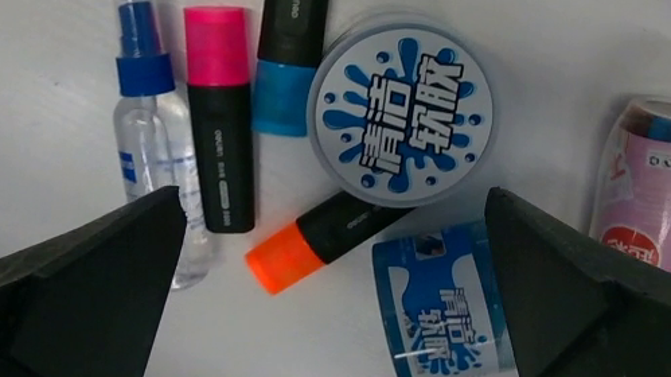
Operator: Could you tell me how far to the left or right the blue cap seen at [283, 84] is from the fingers? Report lengths in mm. A rough figure will do. Write numbers in words.
Robot: twenty-five millimetres left
Operator: How far in front of the end effector tip, along its axis, is the orange-capped marker seen at [343, 221]? Report lengths in mm. A rough figure will do. Write numbers in words.
Robot: forty-five millimetres
Operator: Quick sanity check: is the pink-capped marker seen at [217, 46] closer than 200 millimetres to the end effector tips?
Robot: yep
Operator: how much do we shift the wrist sideways to center the fingers on the orange-capped marker seen at [343, 221]
Report lengths in mm. A rough figure will do. Write numbers in words.
Robot: one millimetre right
Operator: How far away from the viewer does the blue cap seen at [283, 84] sit? Report lengths in mm. A rough figure will do. Write numbers in words.
Robot: two hundred twenty-six millimetres
